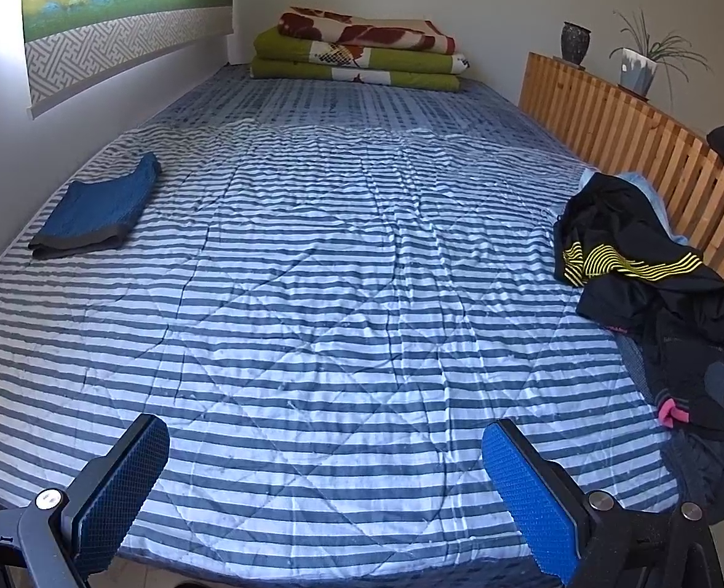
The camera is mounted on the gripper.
Which one is deeper in the image, the point at (563,39) or the point at (309,502)? Reply in plain English.
The point at (563,39) lies farther out.
Depth reading at the point at (488,245)? Reply in plain English.
Estimated at 59.2 centimeters.
depth of the point at (486,45)
Reply in plain English.
Close to 165.6 centimeters.
Quick check: how far is the point at (563,39) from the point at (488,245)? Reply in plain English.
Straight line: 129.5 centimeters.
Which is closer to where the photo was taken from, the point at (113,26) or the point at (456,532)? Reply in plain English.
The point at (456,532) is closest.
In this picture, how far from the camera is the point at (521,315)? Reply in plain English.
Somewhere near 48.5 centimeters.
